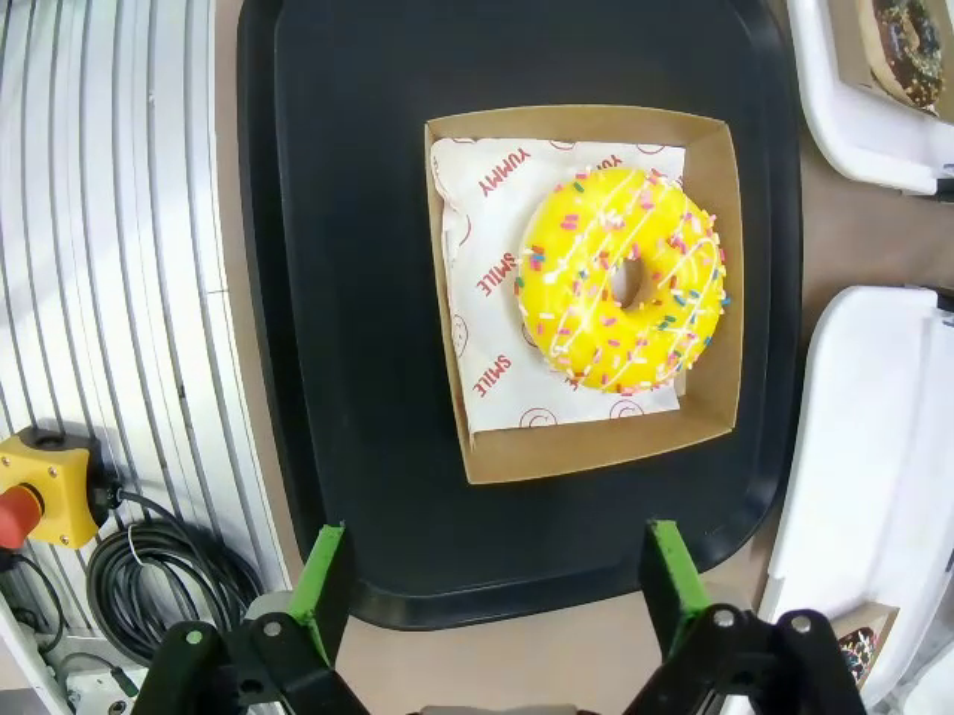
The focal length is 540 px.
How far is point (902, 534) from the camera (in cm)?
33.9
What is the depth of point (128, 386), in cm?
34.9
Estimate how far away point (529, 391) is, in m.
0.244
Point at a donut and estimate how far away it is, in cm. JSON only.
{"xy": [611, 216], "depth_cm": 19.4}
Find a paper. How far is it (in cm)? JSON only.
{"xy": [492, 182], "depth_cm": 21.8}
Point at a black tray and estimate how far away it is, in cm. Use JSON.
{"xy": [343, 81], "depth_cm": 20.0}
